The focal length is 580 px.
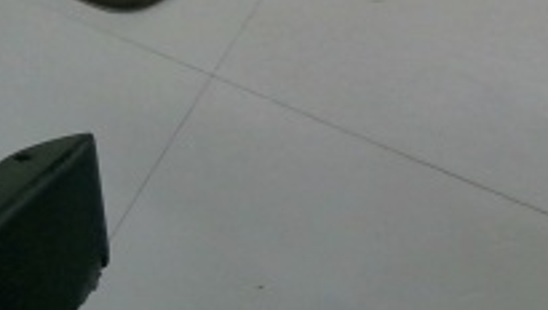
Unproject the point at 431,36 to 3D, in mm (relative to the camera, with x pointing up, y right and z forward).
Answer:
(43, 58, 206)

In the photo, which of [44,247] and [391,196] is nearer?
[44,247]

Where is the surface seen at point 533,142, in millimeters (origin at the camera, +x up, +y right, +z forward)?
(4, 86, 186)

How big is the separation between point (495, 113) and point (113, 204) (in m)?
0.132

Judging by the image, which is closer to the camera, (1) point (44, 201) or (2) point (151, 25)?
(1) point (44, 201)

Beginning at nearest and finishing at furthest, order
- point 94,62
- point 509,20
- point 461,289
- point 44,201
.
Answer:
point 44,201
point 461,289
point 509,20
point 94,62

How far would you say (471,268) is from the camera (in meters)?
0.175

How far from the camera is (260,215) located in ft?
0.630

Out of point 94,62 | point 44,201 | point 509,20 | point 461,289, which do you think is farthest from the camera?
point 94,62

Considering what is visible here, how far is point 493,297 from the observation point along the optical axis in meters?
0.171

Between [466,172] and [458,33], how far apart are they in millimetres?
53

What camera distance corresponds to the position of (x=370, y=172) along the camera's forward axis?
19.1 centimetres

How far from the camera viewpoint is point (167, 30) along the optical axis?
224 mm

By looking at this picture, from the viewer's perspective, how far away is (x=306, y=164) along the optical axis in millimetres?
196

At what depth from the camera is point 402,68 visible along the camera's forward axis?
20.3 cm

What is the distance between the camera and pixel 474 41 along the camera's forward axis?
0.202 m

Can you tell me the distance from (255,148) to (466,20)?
0.090 metres

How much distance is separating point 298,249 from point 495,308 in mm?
63

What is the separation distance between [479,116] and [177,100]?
106 millimetres

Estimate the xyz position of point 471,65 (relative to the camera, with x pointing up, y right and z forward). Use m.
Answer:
(0.032, 0.070, 0.199)

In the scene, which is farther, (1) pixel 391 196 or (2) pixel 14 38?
(2) pixel 14 38

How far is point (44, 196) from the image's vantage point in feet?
0.257

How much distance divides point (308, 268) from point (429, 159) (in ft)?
0.175
